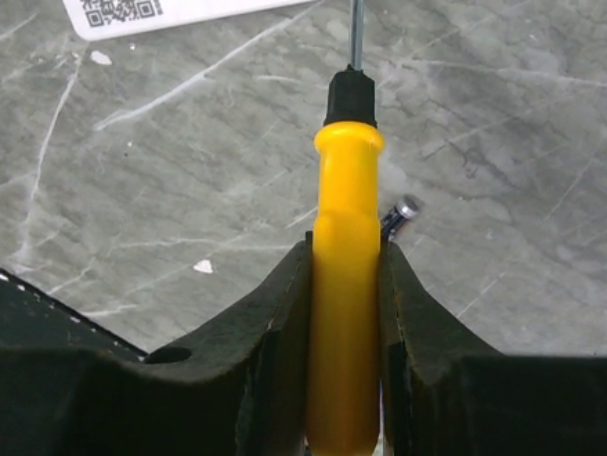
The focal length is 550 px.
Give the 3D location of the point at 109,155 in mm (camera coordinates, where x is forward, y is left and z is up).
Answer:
(251, 85, 33)

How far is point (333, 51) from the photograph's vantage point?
0.209m

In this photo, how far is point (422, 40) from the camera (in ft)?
0.657

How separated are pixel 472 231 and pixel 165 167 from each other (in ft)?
0.462

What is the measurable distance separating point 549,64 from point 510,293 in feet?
0.368

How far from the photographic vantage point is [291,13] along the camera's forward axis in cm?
20.3

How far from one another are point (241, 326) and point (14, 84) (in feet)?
0.656

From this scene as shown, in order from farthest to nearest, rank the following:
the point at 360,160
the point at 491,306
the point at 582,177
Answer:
the point at 491,306 > the point at 582,177 > the point at 360,160

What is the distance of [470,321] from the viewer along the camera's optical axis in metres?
0.269

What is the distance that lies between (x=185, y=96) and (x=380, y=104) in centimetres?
8.1

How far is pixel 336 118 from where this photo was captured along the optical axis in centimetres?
12.4

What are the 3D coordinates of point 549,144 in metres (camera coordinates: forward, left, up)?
(0.213, -0.102, 0.034)

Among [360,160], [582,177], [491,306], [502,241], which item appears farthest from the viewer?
[491,306]

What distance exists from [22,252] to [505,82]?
24.4cm

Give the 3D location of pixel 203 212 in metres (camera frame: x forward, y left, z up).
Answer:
(0.259, 0.045, 0.008)

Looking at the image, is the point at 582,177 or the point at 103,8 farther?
the point at 582,177

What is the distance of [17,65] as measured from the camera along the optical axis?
9.22 inches

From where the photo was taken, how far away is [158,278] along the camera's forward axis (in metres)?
0.285

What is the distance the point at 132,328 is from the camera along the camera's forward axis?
12.07 inches

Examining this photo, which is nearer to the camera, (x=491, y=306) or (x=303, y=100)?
(x=303, y=100)

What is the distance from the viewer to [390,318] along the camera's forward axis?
0.095m

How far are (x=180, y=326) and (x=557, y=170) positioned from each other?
205 mm

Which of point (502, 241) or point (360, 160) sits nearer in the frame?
point (360, 160)
